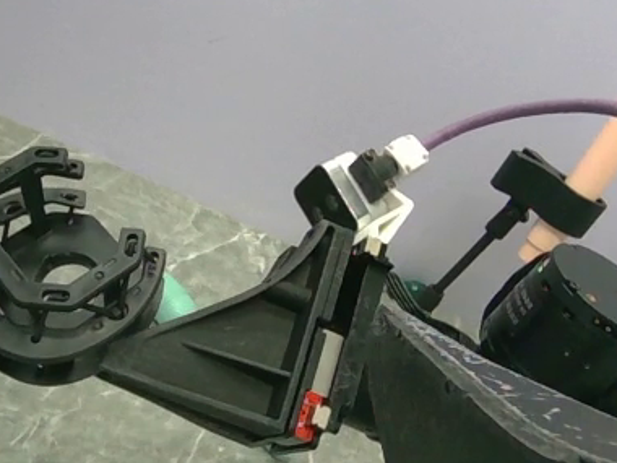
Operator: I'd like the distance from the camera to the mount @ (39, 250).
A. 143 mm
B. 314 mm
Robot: B. 314 mm
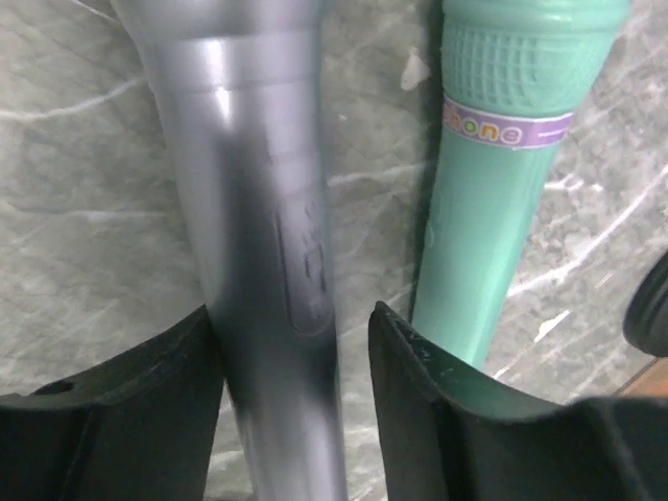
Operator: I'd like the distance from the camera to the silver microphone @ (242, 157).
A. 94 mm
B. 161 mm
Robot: A. 94 mm
